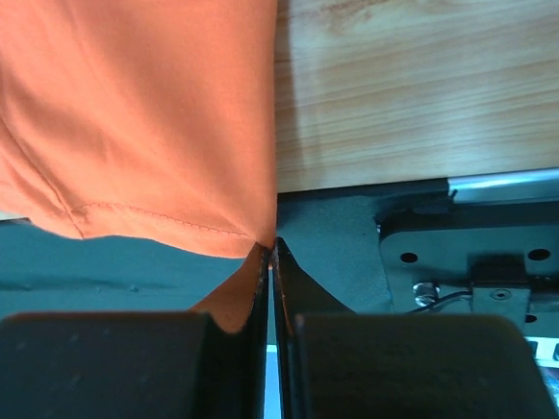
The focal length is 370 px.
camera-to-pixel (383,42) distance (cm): 9
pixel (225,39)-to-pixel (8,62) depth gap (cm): 3
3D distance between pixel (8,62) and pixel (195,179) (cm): 8
